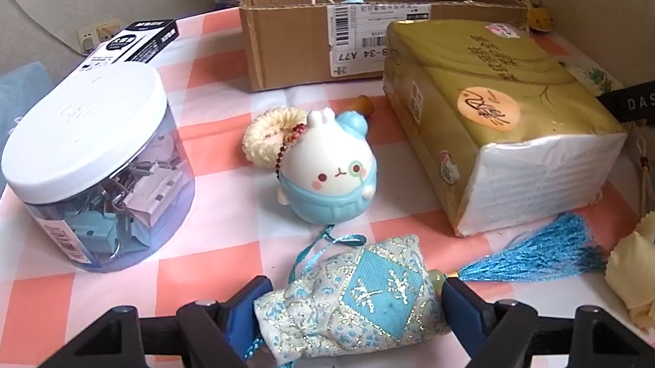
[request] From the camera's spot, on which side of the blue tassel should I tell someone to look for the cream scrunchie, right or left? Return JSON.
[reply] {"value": "left"}
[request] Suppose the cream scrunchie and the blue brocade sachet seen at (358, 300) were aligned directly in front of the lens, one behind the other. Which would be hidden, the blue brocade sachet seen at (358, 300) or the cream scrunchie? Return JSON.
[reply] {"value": "the cream scrunchie"}
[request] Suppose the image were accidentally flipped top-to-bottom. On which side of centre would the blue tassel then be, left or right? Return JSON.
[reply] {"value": "right"}
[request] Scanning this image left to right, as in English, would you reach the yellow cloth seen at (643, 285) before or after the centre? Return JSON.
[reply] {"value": "after"}
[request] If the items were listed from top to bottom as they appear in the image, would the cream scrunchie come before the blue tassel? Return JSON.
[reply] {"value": "yes"}
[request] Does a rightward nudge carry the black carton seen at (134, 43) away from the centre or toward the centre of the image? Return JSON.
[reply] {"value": "toward the centre"}
